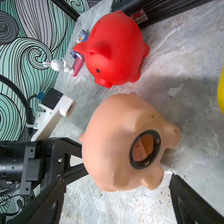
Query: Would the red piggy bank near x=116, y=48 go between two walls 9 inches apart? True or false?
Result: true
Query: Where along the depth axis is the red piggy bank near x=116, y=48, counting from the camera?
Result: The camera is separated from the red piggy bank near x=116, y=48 by 19.4 centimeters.
